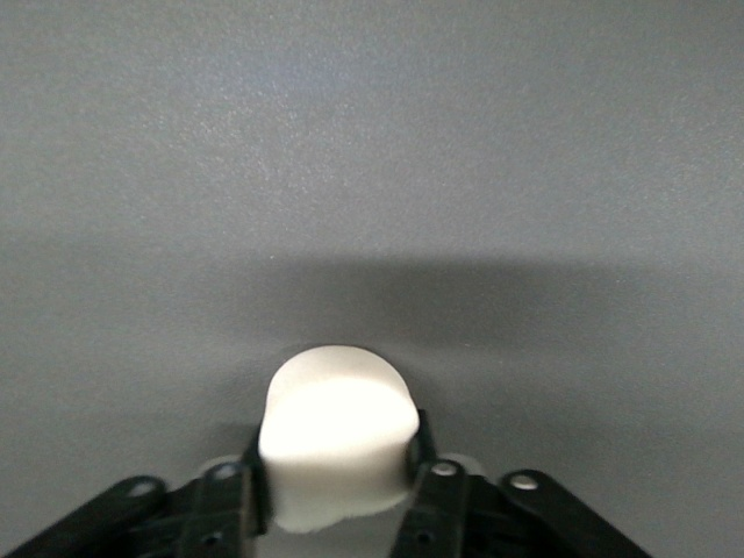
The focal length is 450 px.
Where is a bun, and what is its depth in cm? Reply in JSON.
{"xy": [337, 436], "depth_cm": 12.3}
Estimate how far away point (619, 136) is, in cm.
14.8
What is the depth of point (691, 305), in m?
0.158
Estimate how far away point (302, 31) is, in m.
0.142
